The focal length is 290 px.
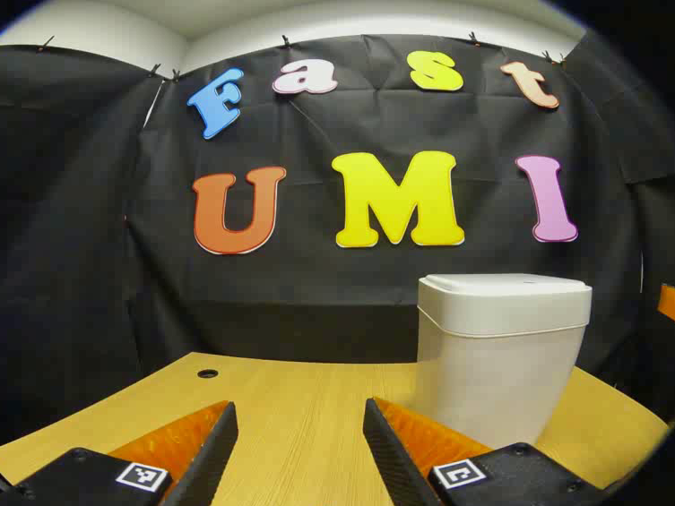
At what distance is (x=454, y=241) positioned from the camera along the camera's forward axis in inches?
26.26

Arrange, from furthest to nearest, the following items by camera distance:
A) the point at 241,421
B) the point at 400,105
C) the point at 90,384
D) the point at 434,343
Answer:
the point at 400,105 → the point at 90,384 → the point at 241,421 → the point at 434,343

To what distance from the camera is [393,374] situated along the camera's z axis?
0.559 metres

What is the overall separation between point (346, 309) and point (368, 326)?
0.235 ft

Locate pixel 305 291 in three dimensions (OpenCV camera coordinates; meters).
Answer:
(-0.078, 0.106, 0.684)

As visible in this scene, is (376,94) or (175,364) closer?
(175,364)

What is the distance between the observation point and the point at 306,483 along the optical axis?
0.229 m

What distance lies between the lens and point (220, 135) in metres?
0.768

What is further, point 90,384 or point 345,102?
point 345,102

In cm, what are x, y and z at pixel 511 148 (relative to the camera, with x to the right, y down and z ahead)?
(51.6, -36.1, 68.1)

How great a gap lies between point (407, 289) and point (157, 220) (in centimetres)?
71.1

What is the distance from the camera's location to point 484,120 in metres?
0.701

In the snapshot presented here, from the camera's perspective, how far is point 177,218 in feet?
2.338

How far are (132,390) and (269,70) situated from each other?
1148 mm

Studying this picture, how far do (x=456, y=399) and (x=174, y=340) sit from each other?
0.740 m

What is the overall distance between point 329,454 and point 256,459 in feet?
0.321

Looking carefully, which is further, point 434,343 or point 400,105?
point 400,105

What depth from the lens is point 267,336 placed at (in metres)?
0.677

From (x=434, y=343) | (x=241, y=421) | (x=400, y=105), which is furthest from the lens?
(x=400, y=105)

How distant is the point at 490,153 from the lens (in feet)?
2.265

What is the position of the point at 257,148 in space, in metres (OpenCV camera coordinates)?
(-0.222, -0.354, 0.766)

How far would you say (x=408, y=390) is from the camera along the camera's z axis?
47.9 cm

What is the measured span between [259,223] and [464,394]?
0.647 metres
